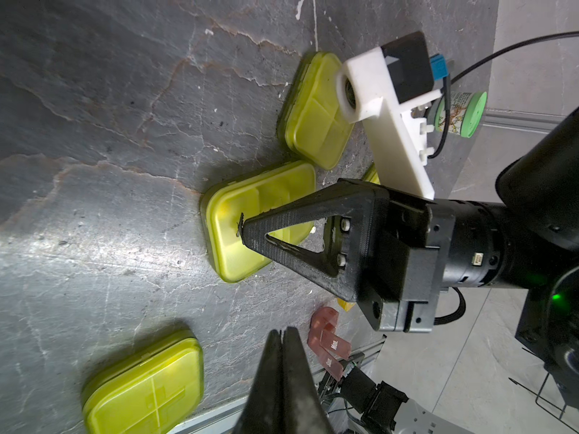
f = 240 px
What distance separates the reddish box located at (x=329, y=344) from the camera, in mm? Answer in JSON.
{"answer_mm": 323}
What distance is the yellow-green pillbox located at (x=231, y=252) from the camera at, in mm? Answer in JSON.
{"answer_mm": 162}
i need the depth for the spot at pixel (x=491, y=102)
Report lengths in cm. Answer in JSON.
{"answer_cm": 70.8}
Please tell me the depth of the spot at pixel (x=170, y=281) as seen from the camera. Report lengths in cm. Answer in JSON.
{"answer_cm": 16.1}
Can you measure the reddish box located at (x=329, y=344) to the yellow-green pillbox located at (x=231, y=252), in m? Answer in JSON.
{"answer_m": 0.227}
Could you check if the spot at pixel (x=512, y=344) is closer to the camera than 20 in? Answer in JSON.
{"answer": false}
